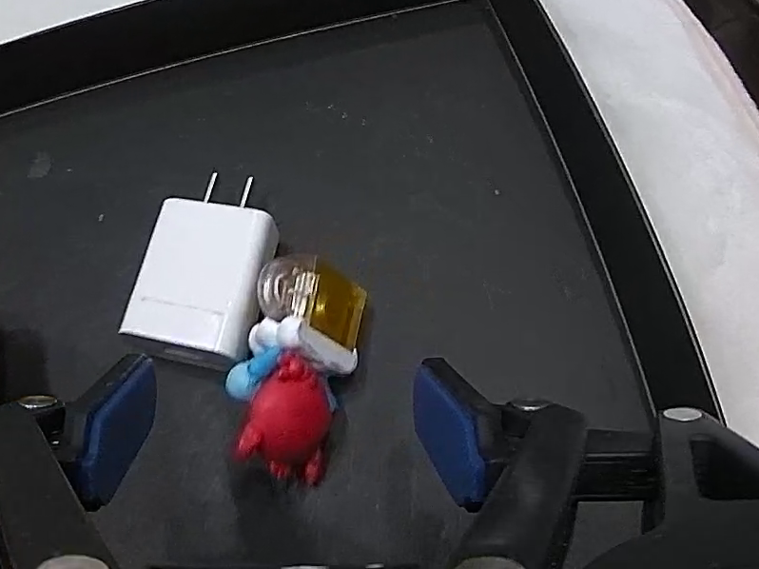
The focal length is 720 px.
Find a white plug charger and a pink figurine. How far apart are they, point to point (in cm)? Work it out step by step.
White plug charger: pixel (191, 308), depth ~ 18.6 cm
Pink figurine: pixel (286, 424), depth ~ 16.2 cm
Offset in the image plane ~ 3.5 cm
Depth offset = 18.6 - 16.2 = 2.4 cm
Distance = sqrt(offset in the image plane**2 + depth offset**2) = sqrt(3.5**2 + 2.4**2) = 4.2 cm
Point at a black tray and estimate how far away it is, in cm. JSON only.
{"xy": [402, 102], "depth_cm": 23.0}
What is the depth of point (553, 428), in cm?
8.5
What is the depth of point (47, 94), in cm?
25.5
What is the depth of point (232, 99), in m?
0.243
